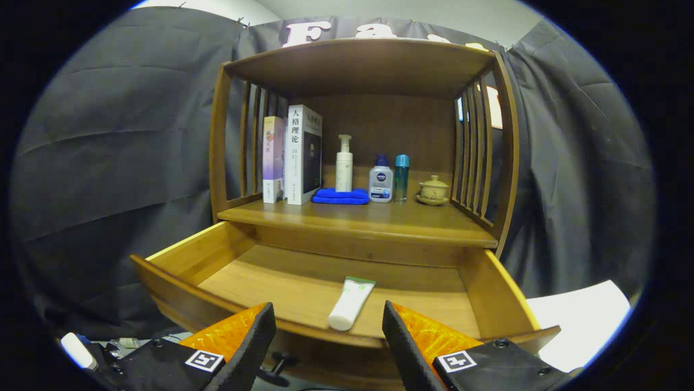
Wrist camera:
**What's the distance to the surface at (374,251) from the camera position? [centimeters]**
46cm.

**Range to the surface at (274,207)? [centimeters]**
48cm.

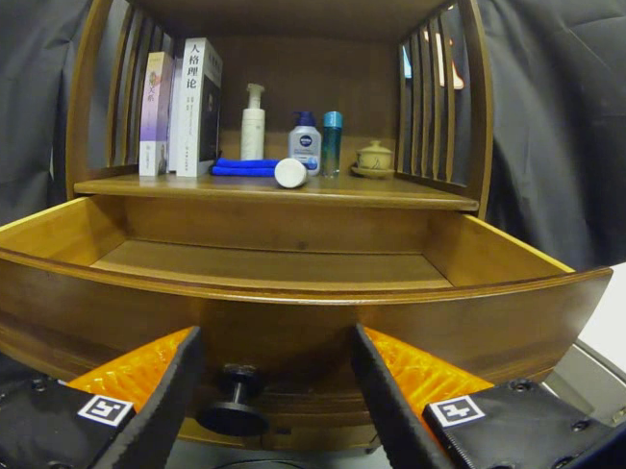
**What's the distance to the surface at (137,384) from the camera position? [centimeters]**
9cm.

**Range to the surface at (93,307)? [centimeters]**
13cm.

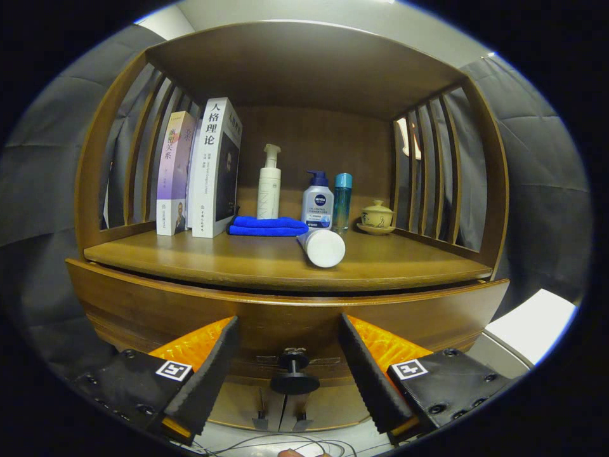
**What's the distance to the surface at (314,237) from the camera position? [centimeters]**
19cm.

**Range to the surface at (309,92)? [centimeters]**
39cm.

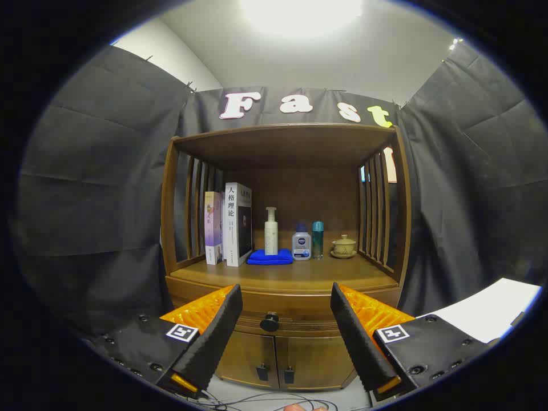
**What's the distance to the surface at (285,246) from the camera position? [centimeters]**
69cm.

**Range to the surface at (329,87)? [centimeters]**
140cm.

